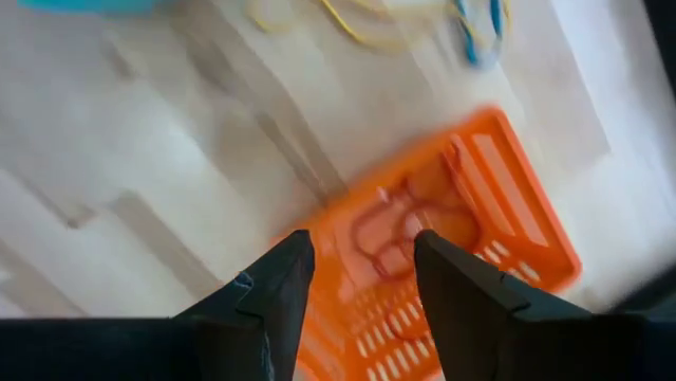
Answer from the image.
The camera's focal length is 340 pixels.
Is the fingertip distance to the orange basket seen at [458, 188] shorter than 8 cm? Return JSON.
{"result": false}
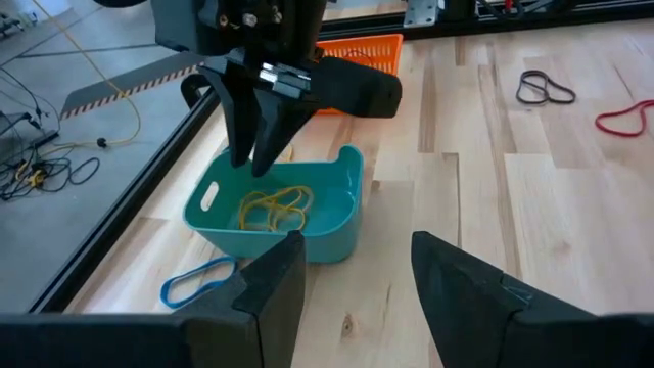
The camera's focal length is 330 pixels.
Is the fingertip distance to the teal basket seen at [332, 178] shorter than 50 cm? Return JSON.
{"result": true}
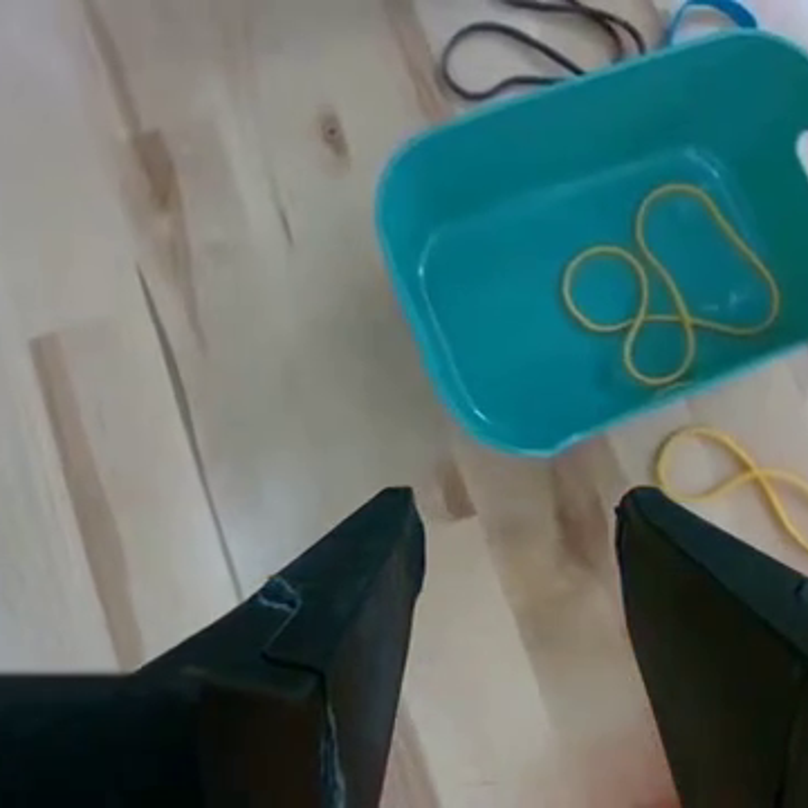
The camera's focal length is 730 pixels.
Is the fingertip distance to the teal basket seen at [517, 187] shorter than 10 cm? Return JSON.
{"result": false}
